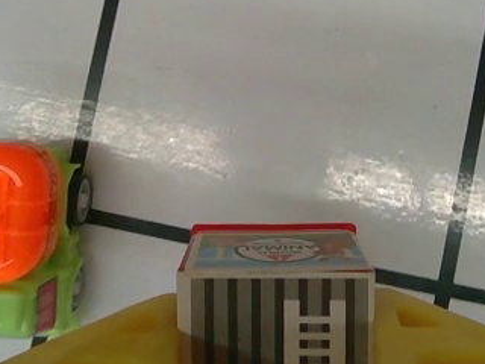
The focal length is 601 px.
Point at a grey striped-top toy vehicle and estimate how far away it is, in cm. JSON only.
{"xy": [276, 320], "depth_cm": 7.8}
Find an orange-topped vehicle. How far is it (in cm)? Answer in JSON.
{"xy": [5, 228], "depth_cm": 12.0}
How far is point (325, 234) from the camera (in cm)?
10.1
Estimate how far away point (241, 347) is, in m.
0.078
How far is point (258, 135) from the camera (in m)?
0.156
